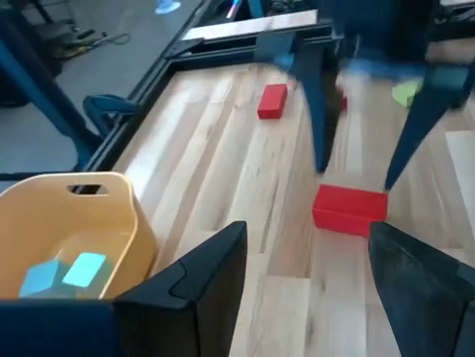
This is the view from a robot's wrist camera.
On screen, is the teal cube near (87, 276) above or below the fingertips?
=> below
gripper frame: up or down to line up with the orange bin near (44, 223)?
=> down
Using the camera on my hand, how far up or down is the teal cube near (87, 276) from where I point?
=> down by 4.4 inches
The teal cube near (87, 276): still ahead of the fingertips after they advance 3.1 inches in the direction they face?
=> yes
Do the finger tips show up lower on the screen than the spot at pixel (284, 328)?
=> no
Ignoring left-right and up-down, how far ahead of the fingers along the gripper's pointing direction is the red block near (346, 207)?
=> 5.9 inches
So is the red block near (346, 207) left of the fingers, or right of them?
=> right
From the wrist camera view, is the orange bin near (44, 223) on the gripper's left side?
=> yes
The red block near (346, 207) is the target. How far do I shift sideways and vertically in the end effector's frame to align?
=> right by 1.7 inches, down by 2.3 inches
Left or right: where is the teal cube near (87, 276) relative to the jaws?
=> left
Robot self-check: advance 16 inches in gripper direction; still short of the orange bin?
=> no
